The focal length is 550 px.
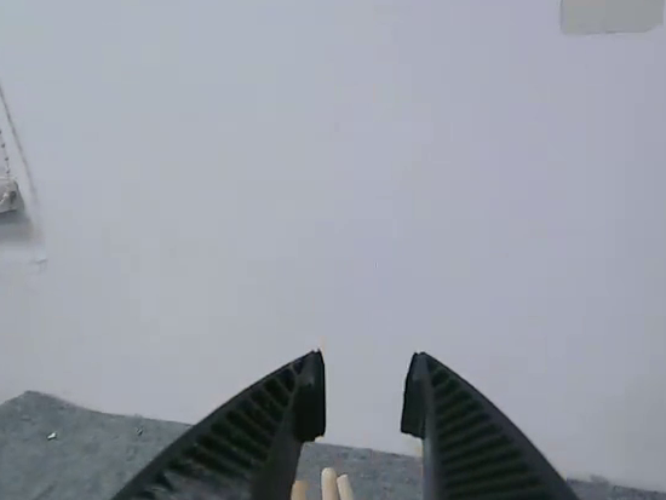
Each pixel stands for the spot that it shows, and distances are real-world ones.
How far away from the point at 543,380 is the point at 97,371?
1.448 ft

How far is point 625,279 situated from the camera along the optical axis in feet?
1.184

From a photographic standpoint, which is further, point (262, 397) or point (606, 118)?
point (606, 118)

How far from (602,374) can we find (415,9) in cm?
28.2

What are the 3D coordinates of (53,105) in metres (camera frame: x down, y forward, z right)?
(-0.119, 0.462, -0.230)

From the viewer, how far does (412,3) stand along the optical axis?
344 mm

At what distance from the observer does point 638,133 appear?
32.9 cm

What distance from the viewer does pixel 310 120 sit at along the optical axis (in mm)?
395

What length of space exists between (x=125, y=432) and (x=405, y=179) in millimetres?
381

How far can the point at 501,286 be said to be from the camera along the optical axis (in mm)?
396

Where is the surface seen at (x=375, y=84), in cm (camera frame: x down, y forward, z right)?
(-11.2, 37.0, 2.9)

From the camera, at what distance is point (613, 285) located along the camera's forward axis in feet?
1.199

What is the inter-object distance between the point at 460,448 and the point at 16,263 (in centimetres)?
57.3

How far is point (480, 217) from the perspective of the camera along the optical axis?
382 mm

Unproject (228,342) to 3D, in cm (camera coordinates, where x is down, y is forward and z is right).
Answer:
(8.5, 50.8, -9.6)

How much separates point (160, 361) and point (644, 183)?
44.6 centimetres

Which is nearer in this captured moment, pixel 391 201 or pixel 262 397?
pixel 262 397

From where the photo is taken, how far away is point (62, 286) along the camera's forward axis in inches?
21.59

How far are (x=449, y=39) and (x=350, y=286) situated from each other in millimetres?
196

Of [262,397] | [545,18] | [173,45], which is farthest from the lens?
[173,45]

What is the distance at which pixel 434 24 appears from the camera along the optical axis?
34.5 cm

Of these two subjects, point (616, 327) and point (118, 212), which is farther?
point (118, 212)

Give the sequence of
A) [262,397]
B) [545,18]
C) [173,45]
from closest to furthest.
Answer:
[262,397], [545,18], [173,45]
